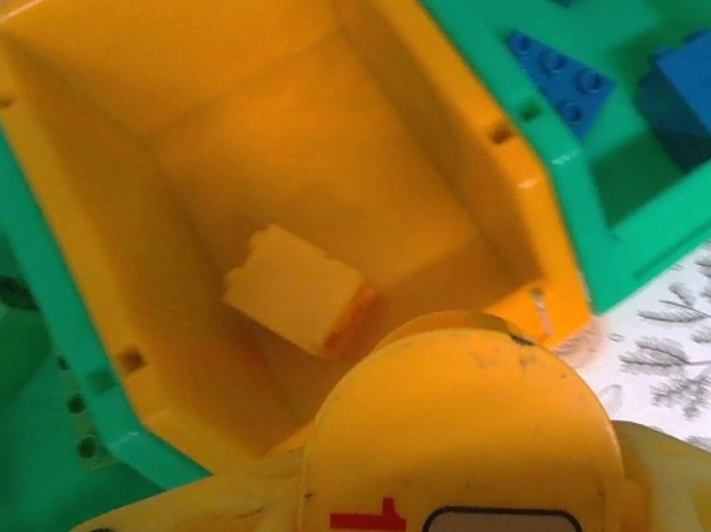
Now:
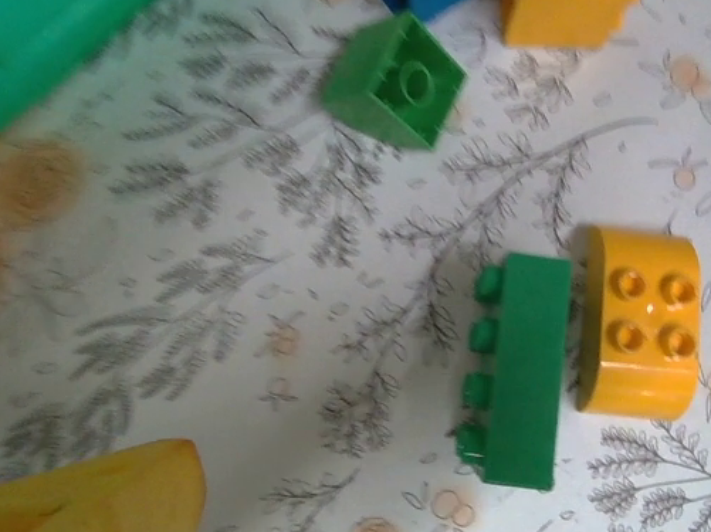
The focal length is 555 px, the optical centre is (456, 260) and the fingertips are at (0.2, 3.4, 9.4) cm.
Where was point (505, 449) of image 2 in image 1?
out of view
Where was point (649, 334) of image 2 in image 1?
out of view
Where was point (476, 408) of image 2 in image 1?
out of view
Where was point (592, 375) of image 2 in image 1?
out of view
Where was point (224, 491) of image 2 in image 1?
out of view
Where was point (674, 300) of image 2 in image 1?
out of view
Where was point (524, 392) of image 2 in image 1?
out of view
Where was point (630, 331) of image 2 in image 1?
out of view
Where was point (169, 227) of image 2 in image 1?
[663, 408]
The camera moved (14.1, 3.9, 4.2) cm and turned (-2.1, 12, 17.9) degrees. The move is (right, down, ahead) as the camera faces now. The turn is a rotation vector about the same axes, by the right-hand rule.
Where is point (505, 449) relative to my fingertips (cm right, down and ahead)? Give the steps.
In image 1: out of view, so can't triangulate
Depth by eye ≈ 14.6 cm
Right of the camera = (x − centre x) × depth / focal length = (505 − 456) × 14.6 / 555 = 1.3 cm
Down from the camera = (y − centre y) × depth / focal length = (449 − 260) × 14.6 / 555 = 5.0 cm
Offset = (right, down, depth) − fingertips = (1.3, 5.0, 14.6) − (0.2, 3.4, 9.4) = (1.1, 1.6, 5.2) cm
Between the fingers? no
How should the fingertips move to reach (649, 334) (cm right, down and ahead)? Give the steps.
In image 1: out of view, so can't triangulate
Depth by eye ≈ 16.8 cm
Right of the camera = (x − centre x) × depth / focal length = (649 − 456) × 16.8 / 555 = 5.8 cm
Down from the camera = (y − centre y) × depth / focal length = (334 − 260) × 16.8 / 555 = 2.2 cm
Offset = (right, down, depth) − fingertips = (5.8, 2.2, 16.8) − (0.2, 3.4, 9.4) = (5.6, -1.2, 7.4) cm
Between the fingers? no
